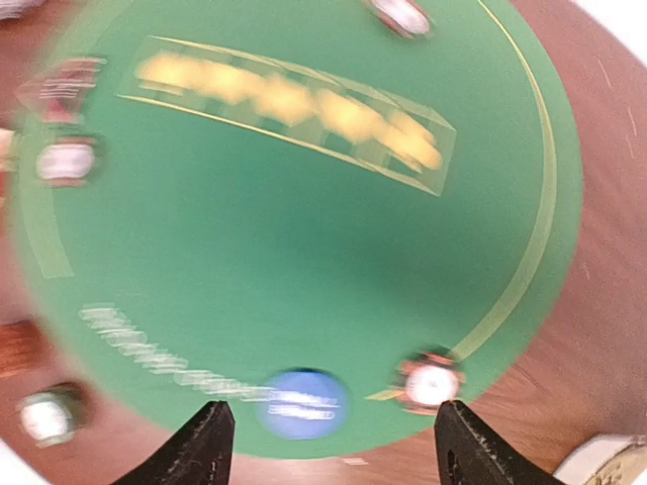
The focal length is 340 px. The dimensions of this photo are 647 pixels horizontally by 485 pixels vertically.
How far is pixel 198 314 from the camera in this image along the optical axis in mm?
206

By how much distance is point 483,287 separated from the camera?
0.724 ft

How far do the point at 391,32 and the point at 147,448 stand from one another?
0.368 metres

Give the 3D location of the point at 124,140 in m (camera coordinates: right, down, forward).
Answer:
(-0.148, -0.072, 0.213)

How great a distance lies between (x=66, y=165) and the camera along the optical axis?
20.1cm

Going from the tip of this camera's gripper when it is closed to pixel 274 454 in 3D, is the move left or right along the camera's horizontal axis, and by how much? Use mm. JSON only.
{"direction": "left", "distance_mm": 38}

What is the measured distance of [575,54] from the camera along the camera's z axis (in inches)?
10.03

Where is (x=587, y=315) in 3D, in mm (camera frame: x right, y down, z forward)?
(218, 63, 227)

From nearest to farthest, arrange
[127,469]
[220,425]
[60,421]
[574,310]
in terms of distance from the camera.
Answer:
[220,425] → [60,421] → [127,469] → [574,310]

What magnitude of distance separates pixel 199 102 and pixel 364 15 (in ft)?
0.486

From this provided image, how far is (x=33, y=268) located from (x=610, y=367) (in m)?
0.497

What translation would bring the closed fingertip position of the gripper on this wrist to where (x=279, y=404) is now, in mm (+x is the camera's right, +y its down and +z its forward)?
(-33, 50, 108)

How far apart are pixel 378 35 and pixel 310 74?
67mm

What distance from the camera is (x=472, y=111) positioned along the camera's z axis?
0.234 m

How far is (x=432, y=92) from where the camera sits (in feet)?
0.763

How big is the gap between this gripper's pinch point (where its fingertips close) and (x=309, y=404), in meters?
0.121

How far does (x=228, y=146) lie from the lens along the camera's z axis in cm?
21.8

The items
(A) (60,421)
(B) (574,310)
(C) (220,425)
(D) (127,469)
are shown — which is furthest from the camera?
(B) (574,310)

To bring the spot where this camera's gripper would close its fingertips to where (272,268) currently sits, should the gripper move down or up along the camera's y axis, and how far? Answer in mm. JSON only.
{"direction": "up", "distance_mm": 37}

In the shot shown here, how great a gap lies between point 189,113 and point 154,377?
18.5 centimetres

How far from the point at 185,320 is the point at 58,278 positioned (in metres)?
0.112

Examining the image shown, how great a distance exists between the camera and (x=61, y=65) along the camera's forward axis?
0.706 feet

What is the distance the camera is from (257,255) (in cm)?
21.2

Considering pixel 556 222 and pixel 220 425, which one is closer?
pixel 220 425

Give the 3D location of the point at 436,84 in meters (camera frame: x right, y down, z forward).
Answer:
(0.082, -0.118, 0.234)

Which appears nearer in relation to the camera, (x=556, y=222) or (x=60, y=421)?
(x=60, y=421)

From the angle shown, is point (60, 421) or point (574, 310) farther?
point (574, 310)
